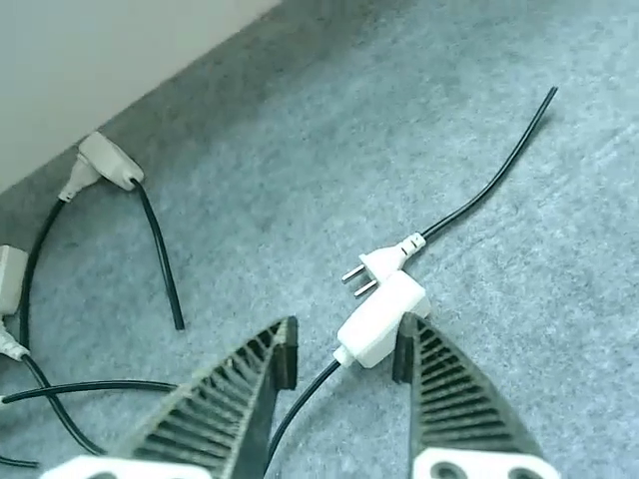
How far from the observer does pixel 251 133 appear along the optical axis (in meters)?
0.345

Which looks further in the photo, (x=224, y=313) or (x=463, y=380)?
(x=224, y=313)

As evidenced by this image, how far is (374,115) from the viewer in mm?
320

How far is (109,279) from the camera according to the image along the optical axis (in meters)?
0.316

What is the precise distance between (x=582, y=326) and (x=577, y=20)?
21.7 centimetres

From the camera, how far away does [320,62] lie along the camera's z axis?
0.360 m

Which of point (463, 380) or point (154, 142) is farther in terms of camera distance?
point (154, 142)

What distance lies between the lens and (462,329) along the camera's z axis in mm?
238

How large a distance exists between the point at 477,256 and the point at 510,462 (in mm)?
187

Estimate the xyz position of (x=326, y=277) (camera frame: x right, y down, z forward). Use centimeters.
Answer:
(-0.3, 2.3, 27.2)

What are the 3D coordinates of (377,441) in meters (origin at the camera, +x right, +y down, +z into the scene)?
(0.023, 0.100, 0.225)

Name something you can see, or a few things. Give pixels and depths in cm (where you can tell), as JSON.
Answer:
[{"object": "black cable", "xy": [162, 259]}, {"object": "loose two-prong plug", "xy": [381, 263], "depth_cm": 25.2}]

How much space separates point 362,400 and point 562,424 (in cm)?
9.4

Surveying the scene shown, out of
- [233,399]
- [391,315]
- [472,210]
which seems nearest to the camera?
[233,399]

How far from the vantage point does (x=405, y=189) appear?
28.5 cm

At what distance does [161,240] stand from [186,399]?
0.768 feet

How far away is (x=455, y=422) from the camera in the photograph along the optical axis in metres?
0.086

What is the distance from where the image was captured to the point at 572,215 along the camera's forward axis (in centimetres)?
24.9
